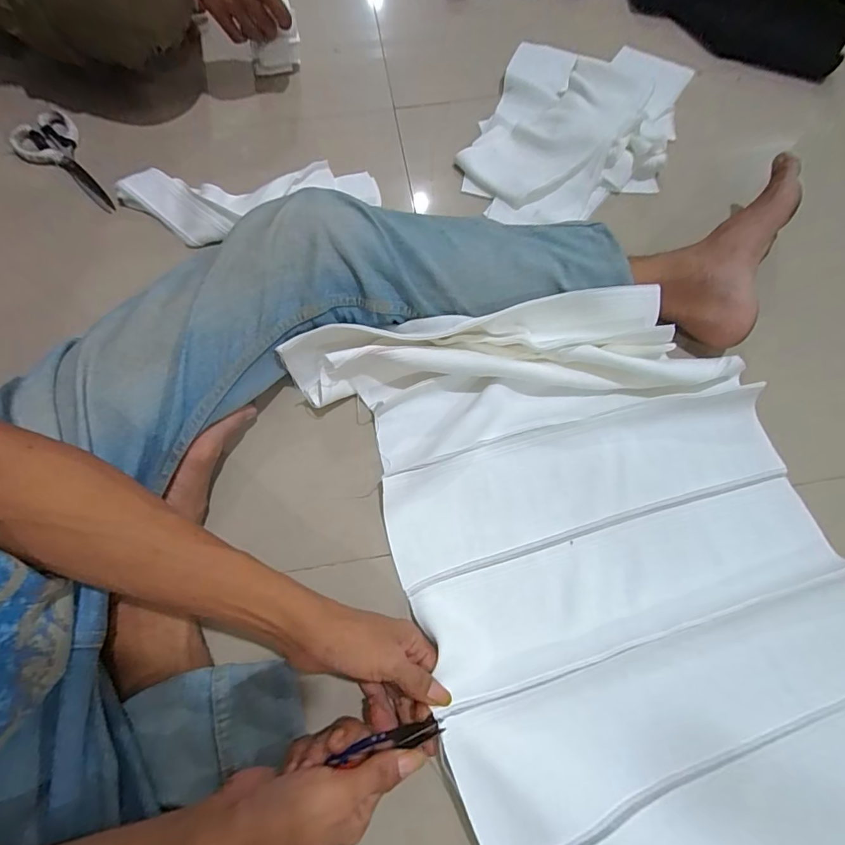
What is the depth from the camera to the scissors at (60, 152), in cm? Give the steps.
Edges: (9, 142), (116, 207)
Real size across the line of sight ≈ 16.4 cm
Size in the image = √((116 − 9)² + (207 − 142)²) = 125 px
Focal length ≈ 450 px
Distance = focal length × real size / size in the image = 450 × 16.4 / 125 = 59.0 cm
